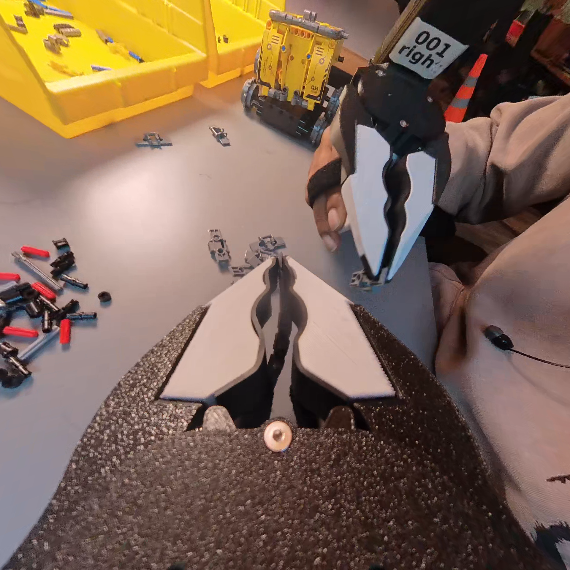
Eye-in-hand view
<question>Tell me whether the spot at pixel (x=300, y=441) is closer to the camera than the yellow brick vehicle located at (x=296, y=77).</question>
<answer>yes</answer>
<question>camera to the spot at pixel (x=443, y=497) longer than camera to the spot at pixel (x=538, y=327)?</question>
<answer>no</answer>
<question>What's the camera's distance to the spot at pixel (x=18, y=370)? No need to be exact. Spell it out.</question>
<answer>five inches</answer>
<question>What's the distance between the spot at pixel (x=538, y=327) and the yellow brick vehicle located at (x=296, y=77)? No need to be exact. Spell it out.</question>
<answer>fifteen inches</answer>
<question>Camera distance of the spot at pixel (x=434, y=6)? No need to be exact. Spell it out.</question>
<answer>five inches</answer>
